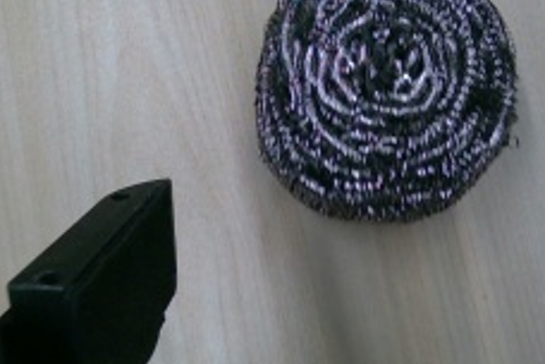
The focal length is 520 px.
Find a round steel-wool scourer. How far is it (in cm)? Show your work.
Pixel: (386, 96)
Edge pixels: (256, 87), (515, 87)
Size in pixels = 515 - 256 = 259 px
True size ~ 5.6 cm
Depth = focal length * true size / size in pixels = 520 * 5.6 / 259 = 11.2 cm
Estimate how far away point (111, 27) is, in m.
0.150
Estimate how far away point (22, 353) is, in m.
0.065
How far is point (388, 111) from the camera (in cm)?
10.9
